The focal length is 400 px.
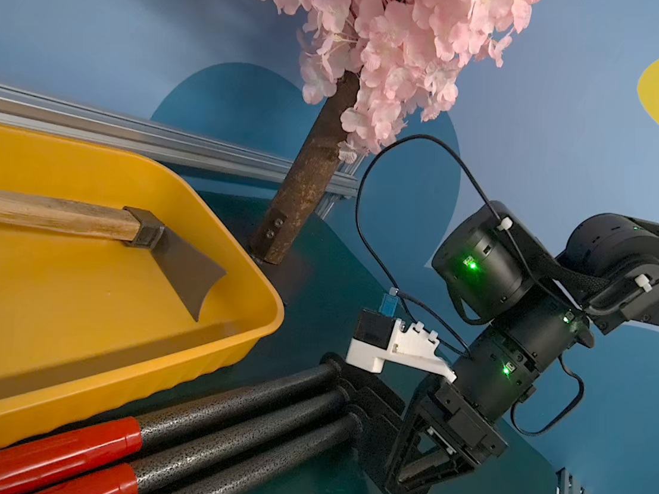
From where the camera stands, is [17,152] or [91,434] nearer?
[91,434]

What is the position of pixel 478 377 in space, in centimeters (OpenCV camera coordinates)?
(11.6, 9.5, 28.7)

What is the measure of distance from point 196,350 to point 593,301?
293 millimetres

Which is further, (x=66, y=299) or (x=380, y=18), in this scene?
(x=380, y=18)

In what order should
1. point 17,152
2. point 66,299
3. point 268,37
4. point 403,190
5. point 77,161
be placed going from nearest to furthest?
point 66,299 → point 17,152 → point 77,161 → point 268,37 → point 403,190

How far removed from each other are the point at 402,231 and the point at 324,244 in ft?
0.617

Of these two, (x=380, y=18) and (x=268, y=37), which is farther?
(x=268, y=37)

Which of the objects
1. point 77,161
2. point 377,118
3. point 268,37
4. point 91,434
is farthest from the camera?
point 268,37

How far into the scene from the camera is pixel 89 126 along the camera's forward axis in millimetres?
433

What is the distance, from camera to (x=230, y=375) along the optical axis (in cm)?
39.1

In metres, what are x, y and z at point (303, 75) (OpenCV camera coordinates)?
(-0.023, -0.169, 0.468)

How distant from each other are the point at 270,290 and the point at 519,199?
1.661ft

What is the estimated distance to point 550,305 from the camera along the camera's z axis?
276mm

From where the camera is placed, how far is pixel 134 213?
0.442 metres

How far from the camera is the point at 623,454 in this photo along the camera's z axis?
23.31 inches

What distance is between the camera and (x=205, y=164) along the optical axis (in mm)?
547

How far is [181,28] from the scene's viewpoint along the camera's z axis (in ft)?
1.617

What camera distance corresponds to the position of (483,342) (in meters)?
0.299

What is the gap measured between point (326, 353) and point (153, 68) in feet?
1.140

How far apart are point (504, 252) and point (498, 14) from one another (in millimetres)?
214

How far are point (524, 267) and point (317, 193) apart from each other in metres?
0.325

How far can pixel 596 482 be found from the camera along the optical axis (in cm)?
61.5

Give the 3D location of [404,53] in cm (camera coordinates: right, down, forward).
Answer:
(7.7, -17.5, 41.6)
